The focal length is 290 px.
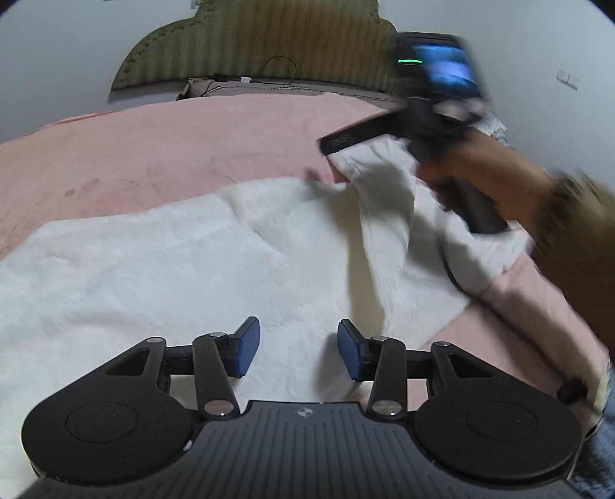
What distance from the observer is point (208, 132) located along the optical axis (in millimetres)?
416

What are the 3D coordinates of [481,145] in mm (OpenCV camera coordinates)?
(138, -84, 187)

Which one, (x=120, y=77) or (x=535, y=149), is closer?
(x=120, y=77)

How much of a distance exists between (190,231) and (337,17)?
1701 millimetres

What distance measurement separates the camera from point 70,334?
0.14 metres

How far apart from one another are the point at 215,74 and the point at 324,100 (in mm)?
876

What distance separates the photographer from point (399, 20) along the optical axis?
4.731 ft

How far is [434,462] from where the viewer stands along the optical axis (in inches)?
1.62

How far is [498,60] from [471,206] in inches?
89.13

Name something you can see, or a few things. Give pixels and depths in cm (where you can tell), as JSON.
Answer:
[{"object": "olive scalloped headboard", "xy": [254, 42], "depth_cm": 118.9}, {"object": "pink blanket", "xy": [162, 138], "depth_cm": 38.4}, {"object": "white pants", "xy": [173, 261], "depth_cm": 20.4}, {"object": "olive sleeve", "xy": [580, 227]}]

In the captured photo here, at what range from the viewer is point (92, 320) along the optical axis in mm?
151

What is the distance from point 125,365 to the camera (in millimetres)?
76

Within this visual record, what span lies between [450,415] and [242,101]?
0.69 meters

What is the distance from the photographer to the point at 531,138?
145.9 centimetres

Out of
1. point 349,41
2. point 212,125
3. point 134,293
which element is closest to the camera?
point 134,293

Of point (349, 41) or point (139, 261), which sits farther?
point (349, 41)

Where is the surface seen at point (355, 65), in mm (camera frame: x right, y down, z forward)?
(295, -1159, 1507)

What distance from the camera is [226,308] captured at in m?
0.18
